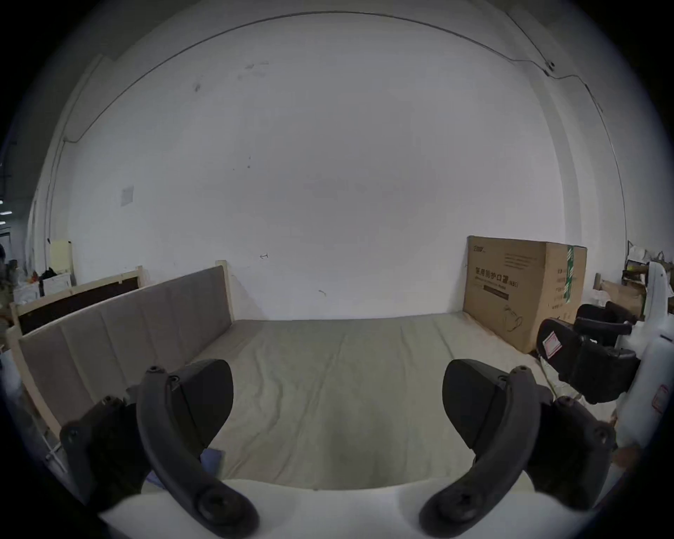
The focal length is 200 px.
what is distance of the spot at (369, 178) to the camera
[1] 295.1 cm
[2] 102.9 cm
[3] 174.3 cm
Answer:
[2]
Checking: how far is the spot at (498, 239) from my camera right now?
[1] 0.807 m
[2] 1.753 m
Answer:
[1]
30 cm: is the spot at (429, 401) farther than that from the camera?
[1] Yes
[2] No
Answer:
[1]
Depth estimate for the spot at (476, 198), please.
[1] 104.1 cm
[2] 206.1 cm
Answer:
[1]
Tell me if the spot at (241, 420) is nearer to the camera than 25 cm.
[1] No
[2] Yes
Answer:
[1]
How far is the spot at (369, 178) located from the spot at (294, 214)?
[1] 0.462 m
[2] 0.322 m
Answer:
[1]
